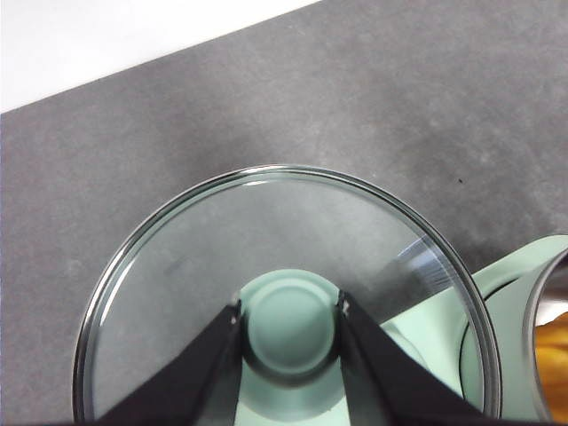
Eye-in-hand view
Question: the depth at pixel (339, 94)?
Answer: Approximately 44.8 cm.

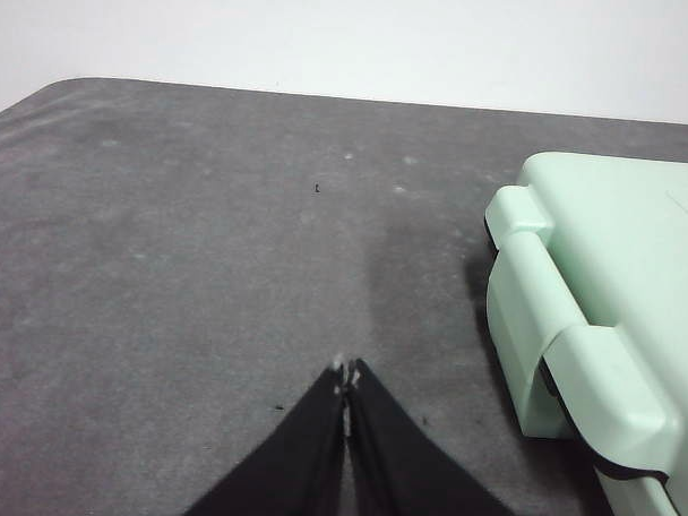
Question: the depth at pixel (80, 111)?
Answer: Approximately 56.1 cm.

